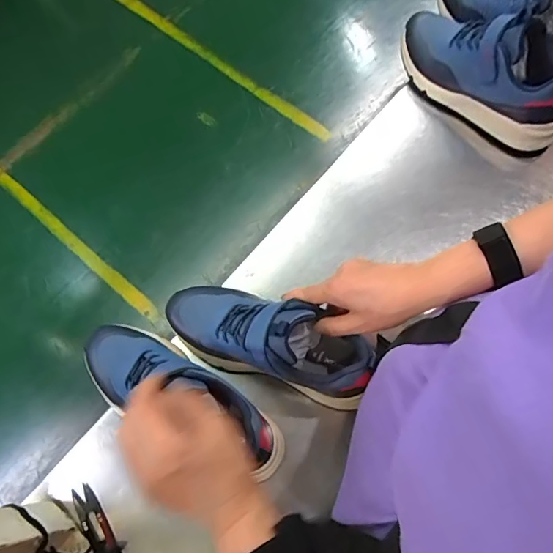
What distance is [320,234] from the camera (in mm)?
570

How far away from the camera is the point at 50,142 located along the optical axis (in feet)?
2.202

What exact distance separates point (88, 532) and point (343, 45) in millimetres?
743

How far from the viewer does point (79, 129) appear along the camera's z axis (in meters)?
0.677

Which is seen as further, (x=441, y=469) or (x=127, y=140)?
(x=127, y=140)

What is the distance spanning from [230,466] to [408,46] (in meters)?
0.600

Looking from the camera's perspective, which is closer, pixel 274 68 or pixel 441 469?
pixel 441 469

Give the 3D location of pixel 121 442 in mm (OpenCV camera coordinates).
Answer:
(-106, 116, 292)

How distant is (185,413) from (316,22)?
2.262 ft

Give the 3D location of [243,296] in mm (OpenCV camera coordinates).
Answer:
(-37, 27, 495)

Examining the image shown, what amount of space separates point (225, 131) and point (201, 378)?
42.1cm

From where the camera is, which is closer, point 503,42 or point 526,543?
point 526,543

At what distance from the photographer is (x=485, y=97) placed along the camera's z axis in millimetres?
583

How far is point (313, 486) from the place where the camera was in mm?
443

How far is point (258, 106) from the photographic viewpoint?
2.316 feet

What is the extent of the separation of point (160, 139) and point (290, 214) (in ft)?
0.825

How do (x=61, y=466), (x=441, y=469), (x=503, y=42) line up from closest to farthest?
(x=441, y=469), (x=61, y=466), (x=503, y=42)

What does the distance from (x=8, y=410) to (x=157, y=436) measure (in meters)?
0.352

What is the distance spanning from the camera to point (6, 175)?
66.5 cm

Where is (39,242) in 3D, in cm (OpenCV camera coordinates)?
(-32.7, -4.0, 62.9)

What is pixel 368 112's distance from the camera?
0.681 metres

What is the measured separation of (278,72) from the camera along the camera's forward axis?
0.718m

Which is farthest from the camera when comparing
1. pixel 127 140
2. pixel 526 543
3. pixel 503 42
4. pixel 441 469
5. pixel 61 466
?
pixel 127 140
